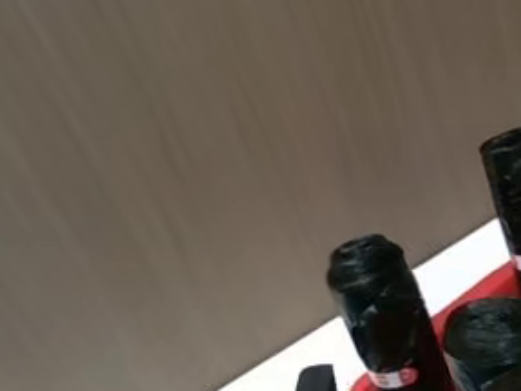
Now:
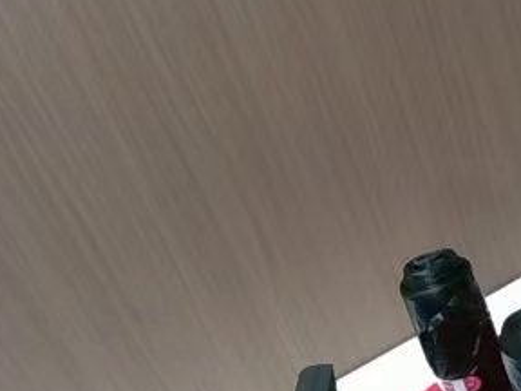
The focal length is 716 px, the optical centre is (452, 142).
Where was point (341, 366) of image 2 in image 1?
[260, 353]
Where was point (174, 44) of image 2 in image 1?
[56, 9]
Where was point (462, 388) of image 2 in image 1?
[396, 380]
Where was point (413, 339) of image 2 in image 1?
[335, 323]
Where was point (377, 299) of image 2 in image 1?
[294, 280]
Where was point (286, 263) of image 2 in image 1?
[197, 248]
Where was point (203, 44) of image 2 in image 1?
[91, 9]
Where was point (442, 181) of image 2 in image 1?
[363, 154]
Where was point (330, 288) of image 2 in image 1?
[246, 272]
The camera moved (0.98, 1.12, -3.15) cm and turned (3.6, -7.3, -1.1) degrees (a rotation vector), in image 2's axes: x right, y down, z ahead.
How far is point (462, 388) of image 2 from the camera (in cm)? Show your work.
In image 1: (396, 380)
Lens distortion: small
Corrected for the turn = (396, 380) rotated by (-3.6, 7.3, 1.1) degrees = (482, 430)
Disparity in y = 430 - 388 = 42 px
Pixels from centre = 430 - 142 = 288 px
Depth = (focal length * move down - pixels from centre * move ahead) / disparity = (716 * 1.12 - 288 * (-3.15)) / 42 = (801.92 - (-907.2)) / 42 = 1709.12 / 42 = 40.7 cm
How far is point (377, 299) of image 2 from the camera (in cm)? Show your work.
In image 1: (294, 280)
Lens distortion: small
Corrected for the turn = (294, 280) rotated by (-3.6, 7.3, 1.1) degrees = (383, 322)
Disparity in y = 322 - 299 = 23 px
Pixels from centre = 322 - 142 = 180 px
Depth = (focal length * move down - pixels from centre * move ahead) / disparity = (716 * 1.12 - 180 * (-3.15)) / 23 = (801.92 - (-567)) / 23 = 1368.92 / 23 = 59.5 cm
